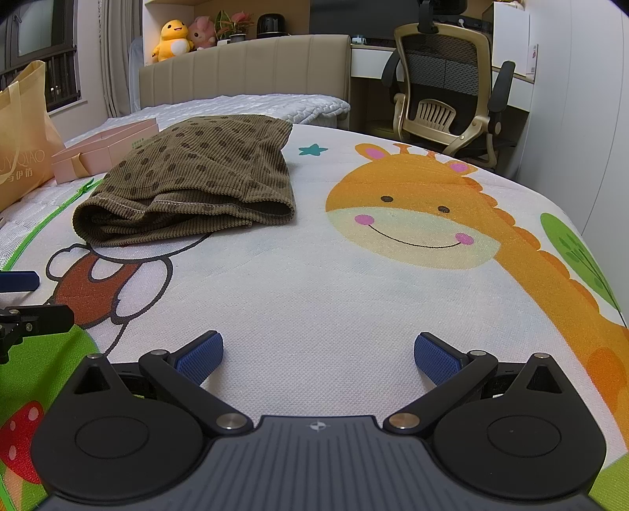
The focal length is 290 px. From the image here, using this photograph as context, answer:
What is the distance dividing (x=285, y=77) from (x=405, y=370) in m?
1.496

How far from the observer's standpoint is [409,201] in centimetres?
29.0

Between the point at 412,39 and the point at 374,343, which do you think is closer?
the point at 374,343

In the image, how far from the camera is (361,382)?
138mm

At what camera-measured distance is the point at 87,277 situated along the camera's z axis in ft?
0.630

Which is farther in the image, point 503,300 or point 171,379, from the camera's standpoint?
point 503,300

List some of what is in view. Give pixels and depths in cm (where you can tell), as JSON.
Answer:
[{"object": "headboard", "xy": [243, 74], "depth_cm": 127.2}, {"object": "pink gift box", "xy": [106, 149], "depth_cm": 39.7}, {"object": "brown polka-dot corduroy garment", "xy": [196, 184], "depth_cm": 23.2}, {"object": "cartoon play mat", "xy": [354, 283], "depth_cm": 19.5}, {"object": "tan paper bag", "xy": [23, 157]}, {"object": "office chair", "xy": [448, 90], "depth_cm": 100.0}]

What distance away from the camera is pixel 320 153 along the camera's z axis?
0.406m

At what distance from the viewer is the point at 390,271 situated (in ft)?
0.670

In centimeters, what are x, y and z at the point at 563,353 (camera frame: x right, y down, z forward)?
(15.9, 5.6, 13.6)

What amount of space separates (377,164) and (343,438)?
366 mm

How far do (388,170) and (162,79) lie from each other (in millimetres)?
1851

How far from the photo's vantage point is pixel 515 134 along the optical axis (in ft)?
3.895

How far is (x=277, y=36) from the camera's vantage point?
1486 millimetres

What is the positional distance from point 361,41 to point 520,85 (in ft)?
2.829

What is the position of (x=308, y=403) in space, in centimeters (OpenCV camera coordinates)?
(-0.5, 6.4, 13.0)

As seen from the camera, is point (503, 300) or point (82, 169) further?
point (82, 169)

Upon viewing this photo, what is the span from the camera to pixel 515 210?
29.1 cm
